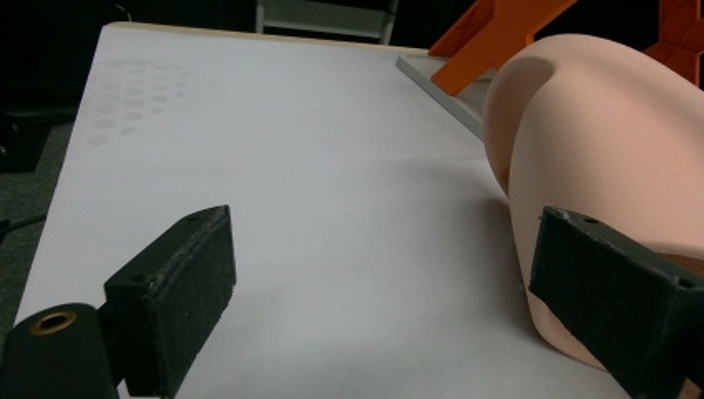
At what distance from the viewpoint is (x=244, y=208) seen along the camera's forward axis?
0.184m

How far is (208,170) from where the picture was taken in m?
0.198

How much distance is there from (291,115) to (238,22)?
202.2 centimetres

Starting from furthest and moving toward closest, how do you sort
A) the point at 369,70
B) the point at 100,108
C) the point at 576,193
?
1. the point at 369,70
2. the point at 100,108
3. the point at 576,193

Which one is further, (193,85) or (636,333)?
(193,85)

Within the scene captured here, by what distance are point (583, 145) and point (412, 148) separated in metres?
0.143

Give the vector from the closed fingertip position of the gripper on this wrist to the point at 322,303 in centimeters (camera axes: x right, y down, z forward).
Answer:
(-2.2, 3.7, 3.8)

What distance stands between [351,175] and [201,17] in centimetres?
155.2

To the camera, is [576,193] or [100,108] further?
[100,108]

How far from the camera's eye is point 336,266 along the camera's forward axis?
6.61 inches

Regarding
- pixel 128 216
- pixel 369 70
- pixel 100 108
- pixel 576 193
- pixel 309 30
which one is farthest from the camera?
pixel 309 30

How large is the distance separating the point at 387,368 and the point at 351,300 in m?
0.032

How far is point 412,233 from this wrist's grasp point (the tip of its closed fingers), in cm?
9.0

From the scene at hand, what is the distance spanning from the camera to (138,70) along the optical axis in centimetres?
27.3

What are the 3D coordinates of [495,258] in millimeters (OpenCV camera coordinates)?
(79, 33, 196)

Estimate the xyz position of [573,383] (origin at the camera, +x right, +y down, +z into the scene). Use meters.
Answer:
(0.092, 0.076, 0.147)

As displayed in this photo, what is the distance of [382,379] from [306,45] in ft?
1.227

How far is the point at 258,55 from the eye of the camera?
1.157 ft

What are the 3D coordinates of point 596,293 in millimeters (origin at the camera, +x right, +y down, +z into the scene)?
(54, 21, 78)

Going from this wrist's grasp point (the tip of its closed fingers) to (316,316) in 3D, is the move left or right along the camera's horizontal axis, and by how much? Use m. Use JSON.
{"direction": "left", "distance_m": 0.024}

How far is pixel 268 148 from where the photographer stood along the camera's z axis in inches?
9.06

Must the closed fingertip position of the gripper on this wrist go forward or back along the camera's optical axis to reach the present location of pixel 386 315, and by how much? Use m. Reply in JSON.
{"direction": "forward", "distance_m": 0.041}

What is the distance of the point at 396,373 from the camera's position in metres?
0.134

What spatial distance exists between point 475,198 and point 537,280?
14.7 centimetres

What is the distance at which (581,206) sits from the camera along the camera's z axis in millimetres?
125

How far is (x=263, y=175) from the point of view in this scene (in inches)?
8.18

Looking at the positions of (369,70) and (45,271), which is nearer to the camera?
(45,271)
